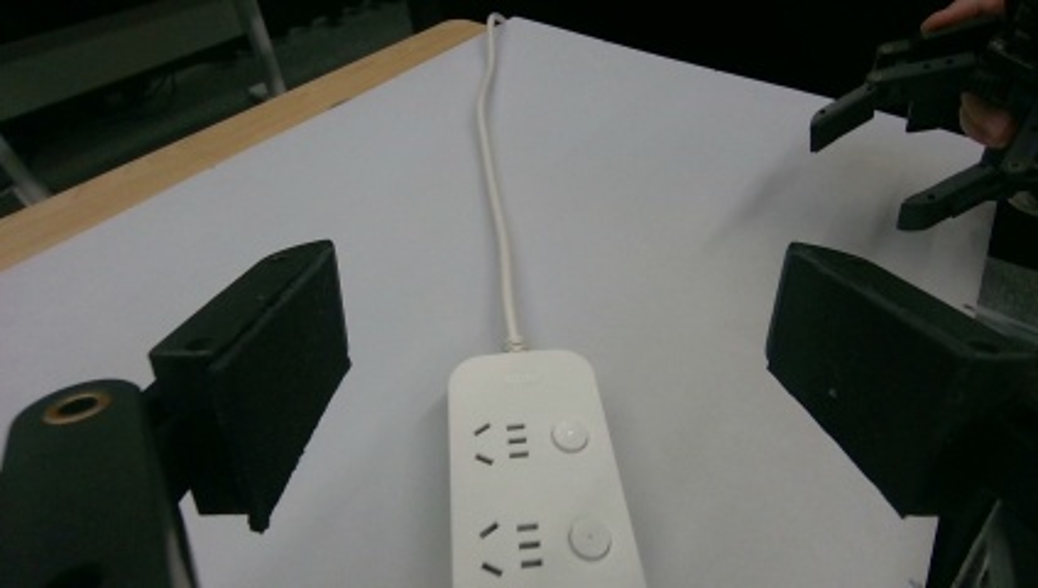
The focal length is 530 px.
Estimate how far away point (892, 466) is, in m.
0.076
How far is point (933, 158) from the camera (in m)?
0.419
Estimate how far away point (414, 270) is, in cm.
34.1
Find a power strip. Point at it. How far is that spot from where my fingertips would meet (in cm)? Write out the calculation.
Where the fingertips would meet: at (566, 303), depth ≈ 11.2 cm
Power strip: at (542, 532), depth ≈ 19.8 cm
Ahead = object depth - fingertip depth = 19.8 - 11.2 = 8.6 cm
Right of the fingertips ≈ -0.1 cm
Down from the fingertips ≈ 8.7 cm
Straight-line distance = √(ahead² + right² + down²) = √(8.6² + (-0.1)² + 8.7²) = 12.2 cm
